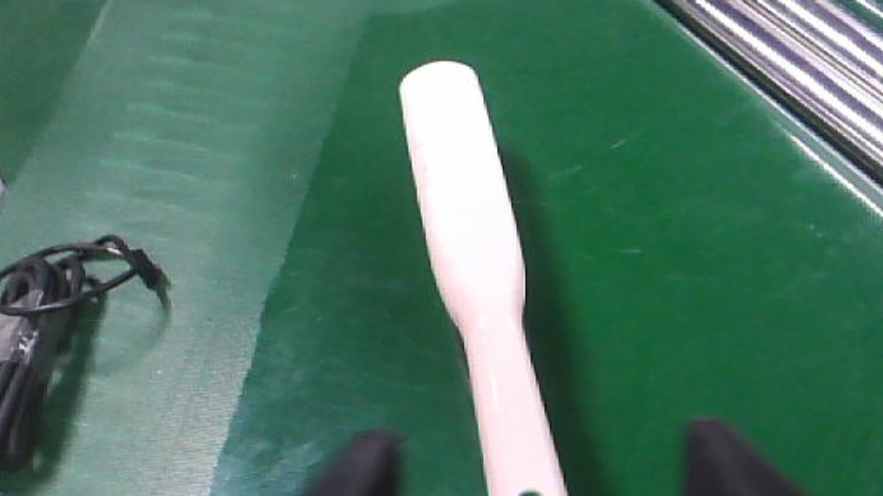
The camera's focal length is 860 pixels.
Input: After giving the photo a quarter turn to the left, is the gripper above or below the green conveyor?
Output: below
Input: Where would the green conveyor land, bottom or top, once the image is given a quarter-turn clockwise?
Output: bottom
